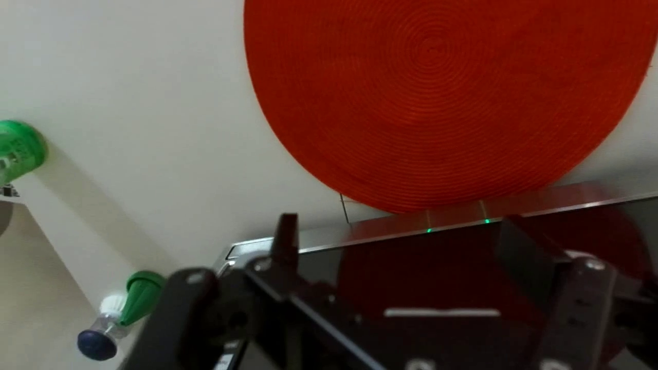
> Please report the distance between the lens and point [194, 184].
47.2 cm
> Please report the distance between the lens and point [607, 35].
32.7 cm
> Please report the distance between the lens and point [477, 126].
37.9 cm
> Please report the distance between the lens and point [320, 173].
42.9 cm
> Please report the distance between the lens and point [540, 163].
38.5 cm
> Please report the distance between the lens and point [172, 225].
51.1 cm
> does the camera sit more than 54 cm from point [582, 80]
No
